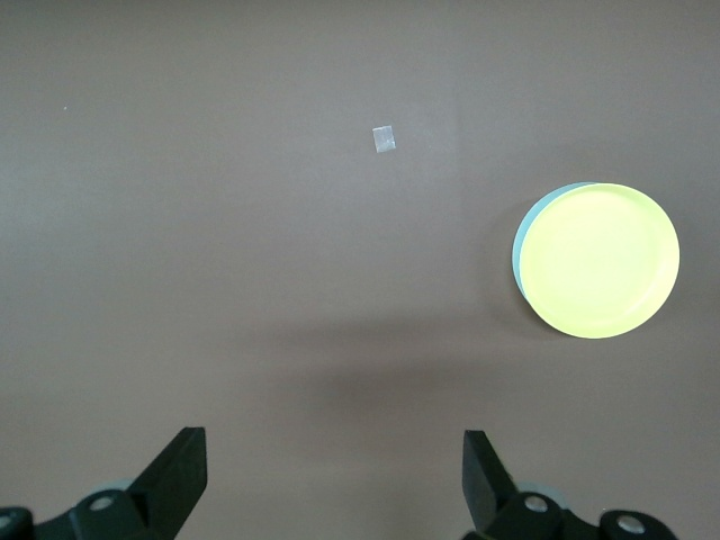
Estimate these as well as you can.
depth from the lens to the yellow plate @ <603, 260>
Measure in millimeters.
Looks like 516 mm.
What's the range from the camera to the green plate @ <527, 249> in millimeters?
Estimated at 516 mm.
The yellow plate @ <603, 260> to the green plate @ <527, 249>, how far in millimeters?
Around 93 mm, point to point.
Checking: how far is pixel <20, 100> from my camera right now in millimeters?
558 mm, roughly.
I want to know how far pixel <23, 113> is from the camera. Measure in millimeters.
That's 560 mm.
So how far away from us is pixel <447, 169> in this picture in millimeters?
Somewhere near 537 mm.
